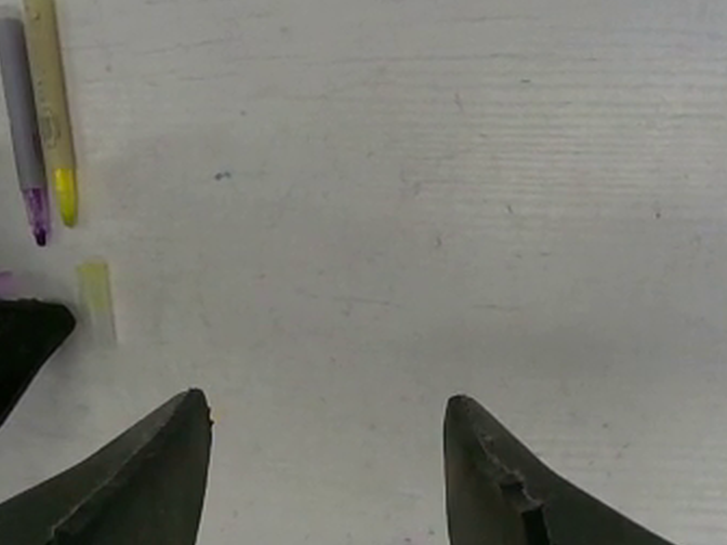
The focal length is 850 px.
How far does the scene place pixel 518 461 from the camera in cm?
11.1

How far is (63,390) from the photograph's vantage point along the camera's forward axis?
394 millimetres

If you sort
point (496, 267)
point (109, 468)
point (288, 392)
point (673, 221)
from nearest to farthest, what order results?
point (109, 468)
point (673, 221)
point (496, 267)
point (288, 392)

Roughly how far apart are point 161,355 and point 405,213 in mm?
129

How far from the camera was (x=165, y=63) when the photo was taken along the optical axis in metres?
0.364

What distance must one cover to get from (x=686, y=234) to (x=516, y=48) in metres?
0.093

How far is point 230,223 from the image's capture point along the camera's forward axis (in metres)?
0.361

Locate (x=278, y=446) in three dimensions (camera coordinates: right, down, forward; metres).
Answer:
(-0.037, 0.075, 0.363)

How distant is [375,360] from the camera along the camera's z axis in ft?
1.136

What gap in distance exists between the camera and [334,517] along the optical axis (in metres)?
0.358

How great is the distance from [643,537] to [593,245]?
0.240 metres

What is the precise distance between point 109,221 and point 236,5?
10.9cm

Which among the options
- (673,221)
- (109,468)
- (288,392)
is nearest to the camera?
(109,468)

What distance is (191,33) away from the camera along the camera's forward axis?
0.359 m

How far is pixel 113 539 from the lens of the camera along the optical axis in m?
0.092

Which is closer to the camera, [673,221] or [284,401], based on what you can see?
[673,221]

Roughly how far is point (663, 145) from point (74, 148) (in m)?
0.248

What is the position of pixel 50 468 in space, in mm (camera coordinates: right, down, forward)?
(-150, 94, 400)

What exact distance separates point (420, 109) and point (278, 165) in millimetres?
64

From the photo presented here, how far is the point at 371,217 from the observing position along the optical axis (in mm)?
342

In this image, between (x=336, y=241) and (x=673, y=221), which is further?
(x=336, y=241)

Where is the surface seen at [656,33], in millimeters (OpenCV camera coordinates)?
(104, -85, 305)

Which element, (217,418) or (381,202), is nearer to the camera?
(381,202)
